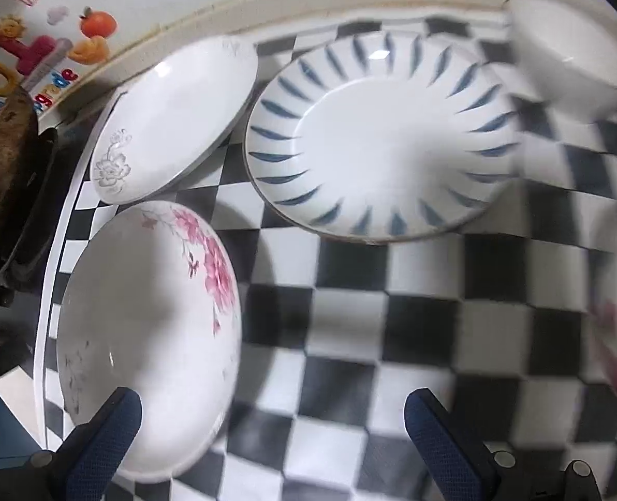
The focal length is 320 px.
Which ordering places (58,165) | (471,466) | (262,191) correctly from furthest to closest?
(58,165)
(262,191)
(471,466)

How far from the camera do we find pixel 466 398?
0.12m

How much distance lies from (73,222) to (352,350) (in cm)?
30.9

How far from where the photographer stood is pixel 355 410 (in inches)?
5.50

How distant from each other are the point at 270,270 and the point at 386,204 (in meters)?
0.07

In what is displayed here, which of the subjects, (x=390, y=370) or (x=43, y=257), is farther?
(x=43, y=257)

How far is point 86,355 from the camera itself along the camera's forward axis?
198mm

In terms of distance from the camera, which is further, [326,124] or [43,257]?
[43,257]

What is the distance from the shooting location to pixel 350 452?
13.3cm

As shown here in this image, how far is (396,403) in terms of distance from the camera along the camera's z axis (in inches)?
5.32

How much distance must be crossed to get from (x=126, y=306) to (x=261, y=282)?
115mm

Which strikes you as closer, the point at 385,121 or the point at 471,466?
the point at 471,466

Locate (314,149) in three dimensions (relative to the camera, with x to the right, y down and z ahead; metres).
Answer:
(0.005, -0.064, 0.195)

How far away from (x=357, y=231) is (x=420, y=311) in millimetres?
52

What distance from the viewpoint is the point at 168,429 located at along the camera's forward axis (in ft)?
0.53

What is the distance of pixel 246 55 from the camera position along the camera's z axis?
23.4 centimetres

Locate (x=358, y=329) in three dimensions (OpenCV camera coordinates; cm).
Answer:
(2.5, 3.8, 15.3)

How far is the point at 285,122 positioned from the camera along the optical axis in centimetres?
20.6

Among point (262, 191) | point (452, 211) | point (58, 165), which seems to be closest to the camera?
point (452, 211)

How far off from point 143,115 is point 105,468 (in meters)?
0.33

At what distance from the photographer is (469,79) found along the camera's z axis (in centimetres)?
17.4

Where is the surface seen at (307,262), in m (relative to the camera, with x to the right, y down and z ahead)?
(0.000, 0.007, 0.173)

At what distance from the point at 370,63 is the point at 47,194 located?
0.36 m
